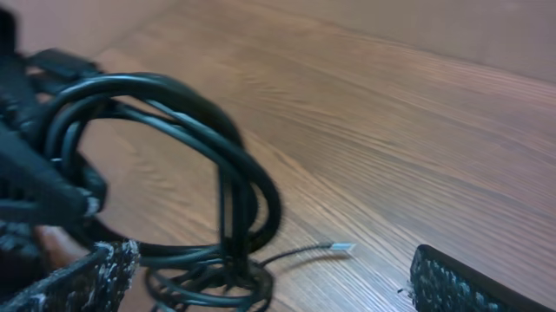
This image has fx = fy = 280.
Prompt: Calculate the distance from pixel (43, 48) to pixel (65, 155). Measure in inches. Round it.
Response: about 35 inches

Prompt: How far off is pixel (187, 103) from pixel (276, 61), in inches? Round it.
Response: about 23 inches

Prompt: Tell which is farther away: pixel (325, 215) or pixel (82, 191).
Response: pixel (325, 215)

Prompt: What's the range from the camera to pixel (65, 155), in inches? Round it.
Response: about 4 inches

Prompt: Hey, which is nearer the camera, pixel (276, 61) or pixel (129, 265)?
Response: pixel (129, 265)

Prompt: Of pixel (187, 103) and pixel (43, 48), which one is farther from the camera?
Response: pixel (43, 48)

